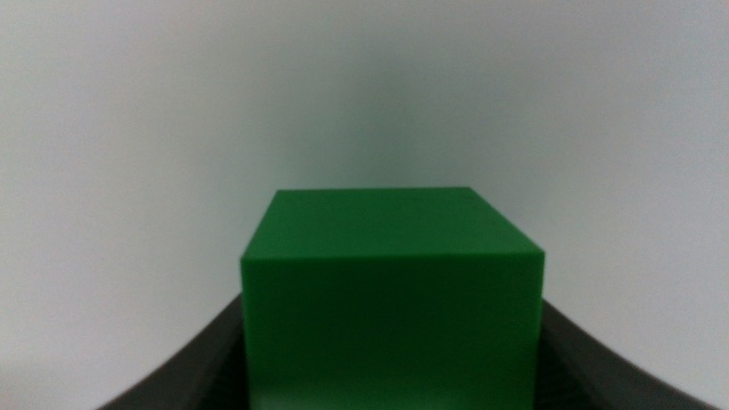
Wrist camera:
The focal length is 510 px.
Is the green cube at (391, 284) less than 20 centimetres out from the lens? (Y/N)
Y.

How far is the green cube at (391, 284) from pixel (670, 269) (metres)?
Looks like 0.132 metres.

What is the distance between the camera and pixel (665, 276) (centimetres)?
It's 18.4 centimetres away.

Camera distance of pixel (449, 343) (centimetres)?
Somewhere near 10.6 centimetres.

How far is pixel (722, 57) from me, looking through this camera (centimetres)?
Looks like 17.1 centimetres.

